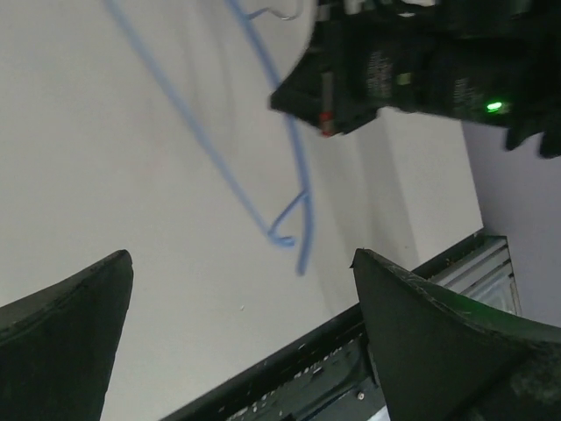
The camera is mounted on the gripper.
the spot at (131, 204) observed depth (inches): 14.8
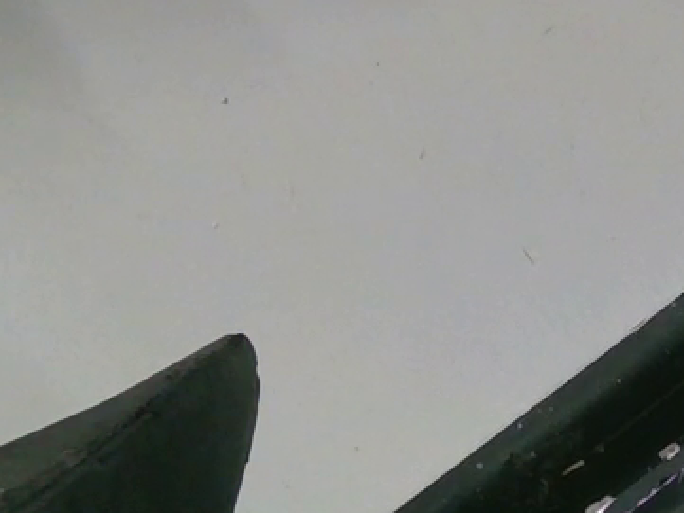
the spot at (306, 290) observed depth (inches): 8.9
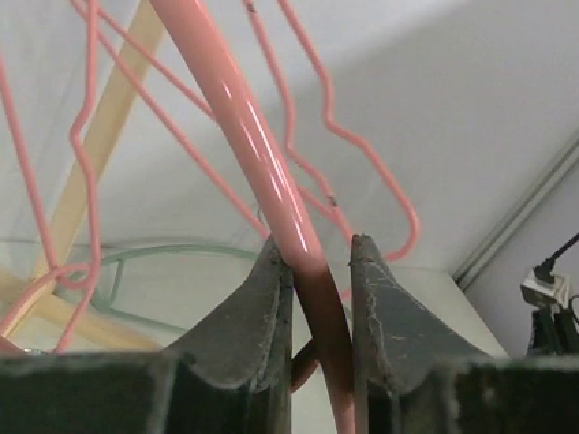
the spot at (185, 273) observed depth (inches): 29.1
